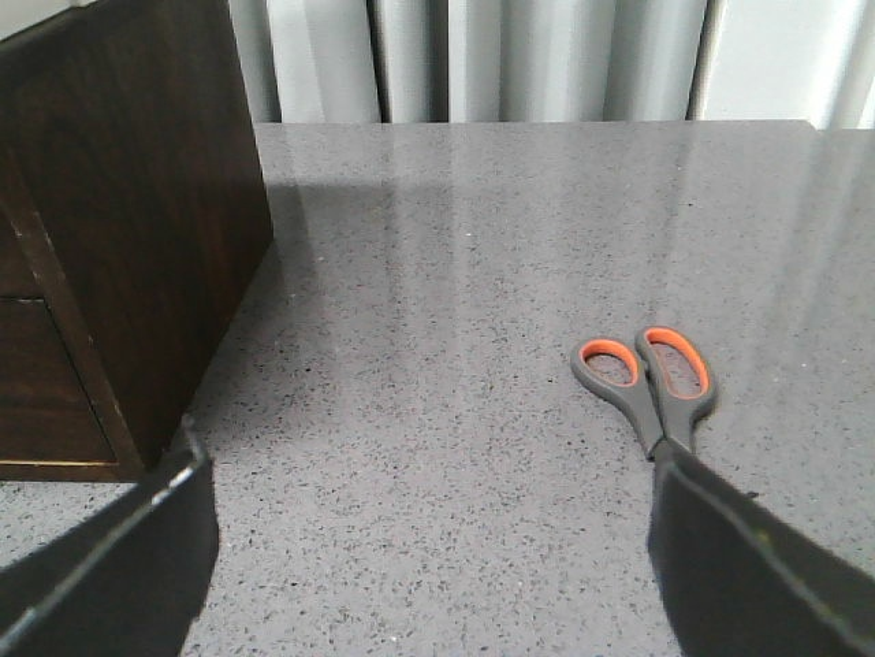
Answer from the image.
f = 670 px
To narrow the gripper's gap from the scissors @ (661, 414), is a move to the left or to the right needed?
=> right
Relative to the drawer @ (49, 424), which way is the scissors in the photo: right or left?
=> right
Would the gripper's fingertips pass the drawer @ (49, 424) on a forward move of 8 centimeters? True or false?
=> false
